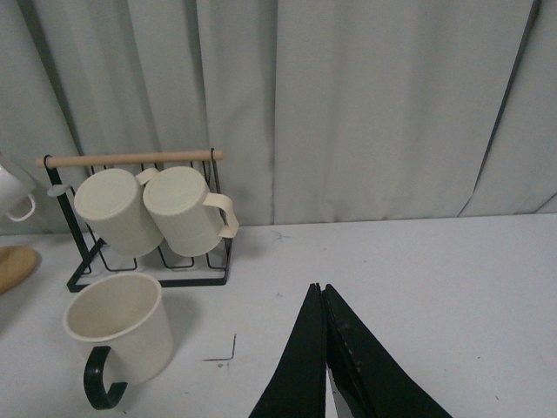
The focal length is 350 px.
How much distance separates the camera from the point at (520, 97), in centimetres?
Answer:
48.1 centimeters
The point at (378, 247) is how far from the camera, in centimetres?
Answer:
55.7 centimeters
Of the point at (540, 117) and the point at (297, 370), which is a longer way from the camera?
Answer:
the point at (540, 117)
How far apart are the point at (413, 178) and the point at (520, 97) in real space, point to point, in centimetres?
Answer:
17.8 centimeters
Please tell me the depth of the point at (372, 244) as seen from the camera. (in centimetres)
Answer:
56.6 centimeters
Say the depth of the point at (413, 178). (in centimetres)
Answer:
55.7 centimeters
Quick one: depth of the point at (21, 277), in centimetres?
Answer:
50.6 centimeters
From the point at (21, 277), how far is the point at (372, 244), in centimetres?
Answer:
53.9 centimeters
